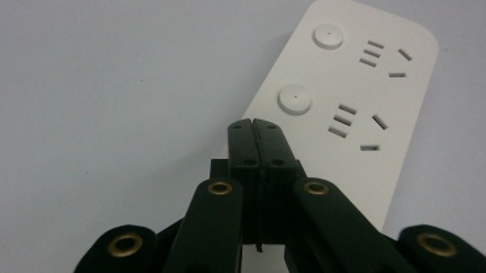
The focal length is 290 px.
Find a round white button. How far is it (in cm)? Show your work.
Position in the image: (294, 96)
Edge pixels: (278, 99), (311, 99)
Size in pixels = 311 - 278 = 33 px
Physical size ≈ 1.5 cm
Depth = focal length · physical size / size in pixels = 290 · 1.5 / 33 = 13.2 cm
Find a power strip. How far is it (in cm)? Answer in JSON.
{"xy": [341, 95], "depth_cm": 13.1}
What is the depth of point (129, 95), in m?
0.166
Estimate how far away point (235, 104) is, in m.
0.163
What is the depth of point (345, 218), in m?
0.065
